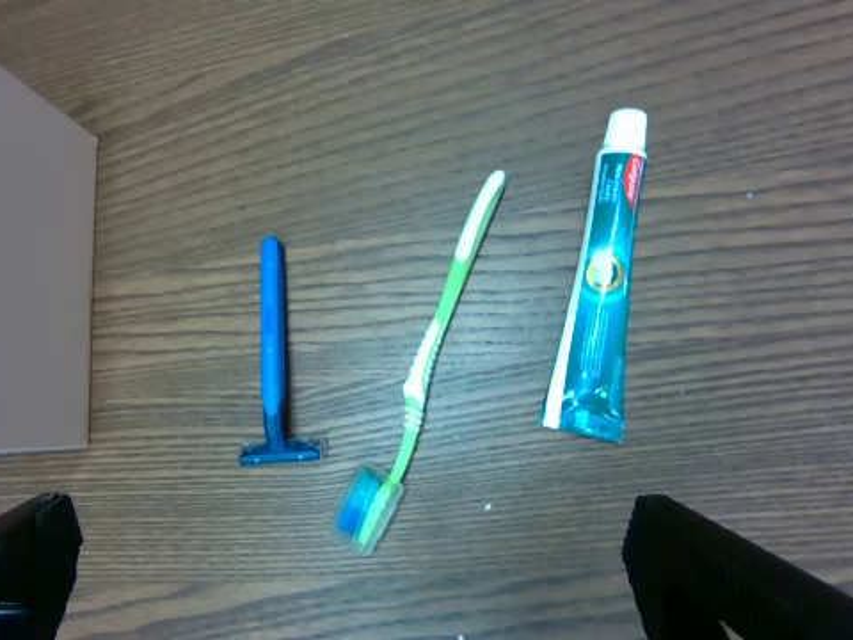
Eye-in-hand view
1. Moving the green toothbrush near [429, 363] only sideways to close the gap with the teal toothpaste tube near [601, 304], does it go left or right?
right
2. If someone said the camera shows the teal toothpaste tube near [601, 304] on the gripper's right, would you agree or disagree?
agree
